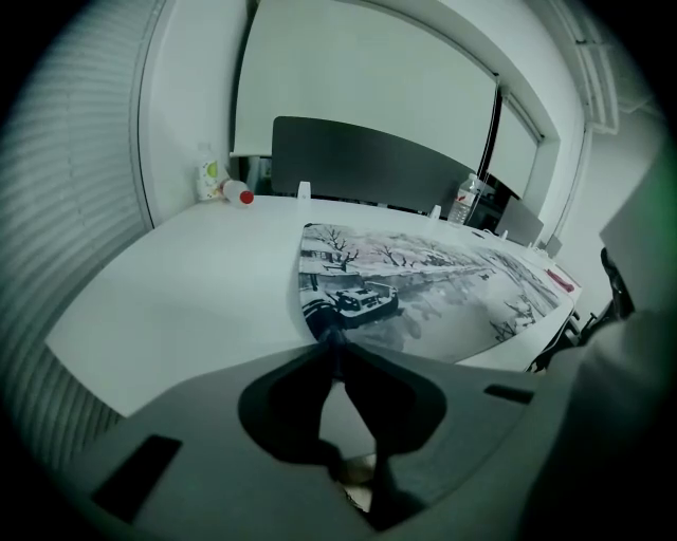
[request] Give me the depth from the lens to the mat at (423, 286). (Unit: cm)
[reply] approx. 20.5 cm
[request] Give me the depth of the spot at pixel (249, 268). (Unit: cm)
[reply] approx. 18.5 cm
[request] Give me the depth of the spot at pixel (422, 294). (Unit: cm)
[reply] approx. 19.2 cm
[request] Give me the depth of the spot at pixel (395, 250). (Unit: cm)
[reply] approx. 28.0 cm
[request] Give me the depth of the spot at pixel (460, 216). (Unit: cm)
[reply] approx. 54.0 cm
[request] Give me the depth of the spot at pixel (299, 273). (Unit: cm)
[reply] approx. 18.5 cm
